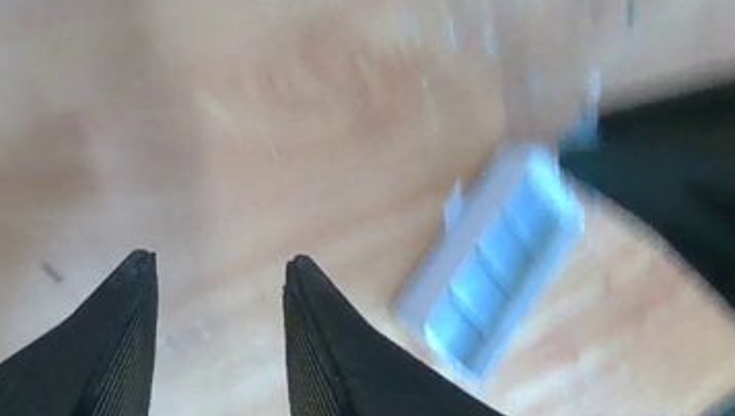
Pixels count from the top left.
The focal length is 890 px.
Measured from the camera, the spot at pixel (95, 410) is 81 millimeters away.
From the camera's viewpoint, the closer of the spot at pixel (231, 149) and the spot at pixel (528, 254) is the spot at pixel (231, 149).
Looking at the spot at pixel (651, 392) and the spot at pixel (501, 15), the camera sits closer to the spot at pixel (501, 15).
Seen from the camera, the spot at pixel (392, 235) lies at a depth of 230 millimeters.
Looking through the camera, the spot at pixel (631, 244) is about 297 millimeters away.
